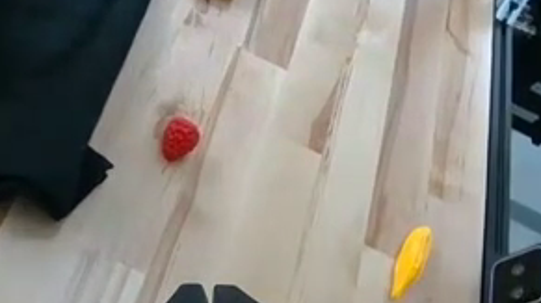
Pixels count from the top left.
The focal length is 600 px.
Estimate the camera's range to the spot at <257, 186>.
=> 41.3 centimeters.
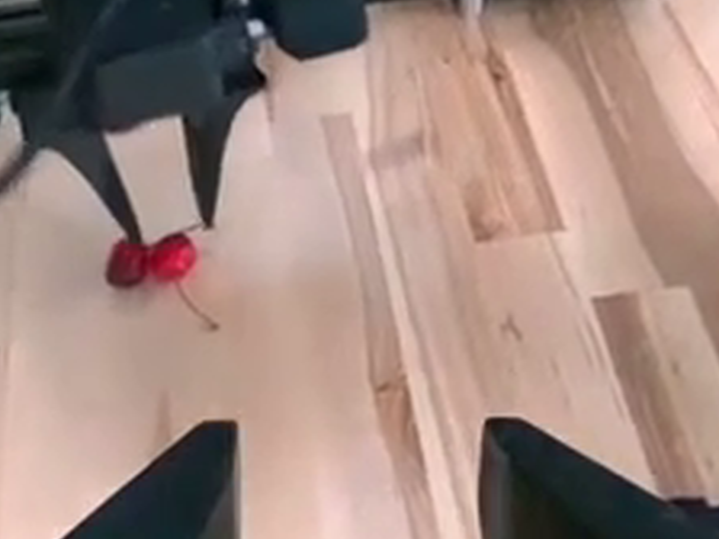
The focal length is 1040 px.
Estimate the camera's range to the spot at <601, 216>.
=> 50.5 centimeters.
